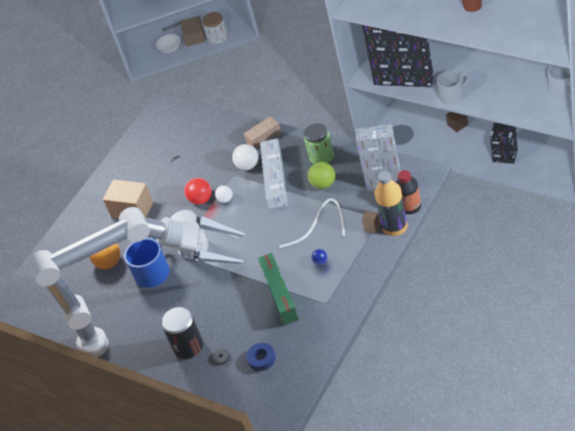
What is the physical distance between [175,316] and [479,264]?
1.464m

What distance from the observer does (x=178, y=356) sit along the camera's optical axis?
2.962m

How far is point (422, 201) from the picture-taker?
3.139m

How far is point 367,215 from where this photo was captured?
3085 millimetres

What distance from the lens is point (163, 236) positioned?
9.597 ft

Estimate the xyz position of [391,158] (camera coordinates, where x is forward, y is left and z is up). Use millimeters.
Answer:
(3121, -255, 140)

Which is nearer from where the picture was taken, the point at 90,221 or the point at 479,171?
the point at 90,221

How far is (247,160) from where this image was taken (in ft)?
10.775

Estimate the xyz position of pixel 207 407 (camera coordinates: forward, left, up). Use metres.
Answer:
(2.548, 0.161, -0.384)

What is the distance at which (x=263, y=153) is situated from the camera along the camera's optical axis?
3.301m

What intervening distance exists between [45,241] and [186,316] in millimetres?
587

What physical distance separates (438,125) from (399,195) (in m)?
1.570

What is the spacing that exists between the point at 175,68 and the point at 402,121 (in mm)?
996

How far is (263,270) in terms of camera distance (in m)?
3.025

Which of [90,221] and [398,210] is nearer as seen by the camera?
[398,210]

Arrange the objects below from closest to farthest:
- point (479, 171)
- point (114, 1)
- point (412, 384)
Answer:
point (412, 384) < point (479, 171) < point (114, 1)

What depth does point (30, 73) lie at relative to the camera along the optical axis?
5181 millimetres

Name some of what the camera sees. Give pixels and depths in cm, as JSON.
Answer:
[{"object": "box", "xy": [262, 132], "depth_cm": 335.7}, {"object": "bottle", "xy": [409, 192], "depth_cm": 306.0}]
